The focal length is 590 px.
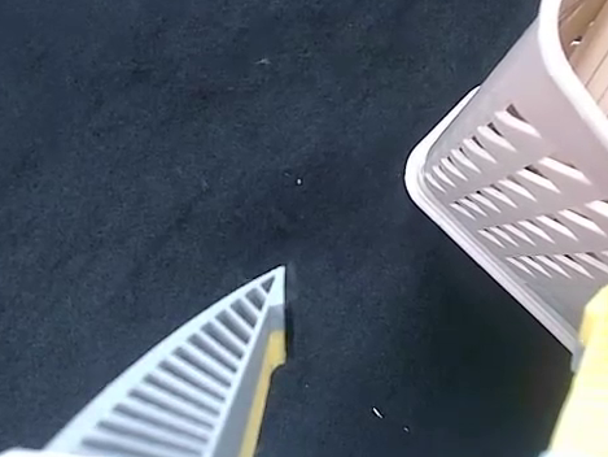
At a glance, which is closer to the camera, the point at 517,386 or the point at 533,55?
the point at 533,55

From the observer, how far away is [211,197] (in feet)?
0.87

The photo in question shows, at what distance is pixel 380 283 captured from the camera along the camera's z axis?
26.5 centimetres

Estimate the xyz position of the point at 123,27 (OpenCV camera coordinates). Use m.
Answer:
(-0.084, -0.094, 0.273)

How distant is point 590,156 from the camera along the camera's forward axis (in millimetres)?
127

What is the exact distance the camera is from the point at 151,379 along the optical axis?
3.86 inches

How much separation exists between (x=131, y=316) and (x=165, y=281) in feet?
0.07

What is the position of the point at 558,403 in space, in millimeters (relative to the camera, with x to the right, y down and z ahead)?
(112, 76, 262)

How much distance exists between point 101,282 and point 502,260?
6.76 inches

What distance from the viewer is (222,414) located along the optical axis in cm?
9.2

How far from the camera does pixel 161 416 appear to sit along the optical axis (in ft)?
0.30

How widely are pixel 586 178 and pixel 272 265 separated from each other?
153mm

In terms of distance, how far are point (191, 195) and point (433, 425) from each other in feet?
0.48

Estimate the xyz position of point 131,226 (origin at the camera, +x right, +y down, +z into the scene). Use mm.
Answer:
(-76, -1, 264)

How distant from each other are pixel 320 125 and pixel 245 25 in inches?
2.36

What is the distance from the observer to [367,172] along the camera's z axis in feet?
0.88

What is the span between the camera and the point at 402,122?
27.2 centimetres

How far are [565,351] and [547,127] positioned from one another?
0.16 m

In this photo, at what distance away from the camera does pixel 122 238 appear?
0.865 ft

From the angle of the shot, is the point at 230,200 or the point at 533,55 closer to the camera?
the point at 533,55

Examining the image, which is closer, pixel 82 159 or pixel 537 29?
pixel 537 29
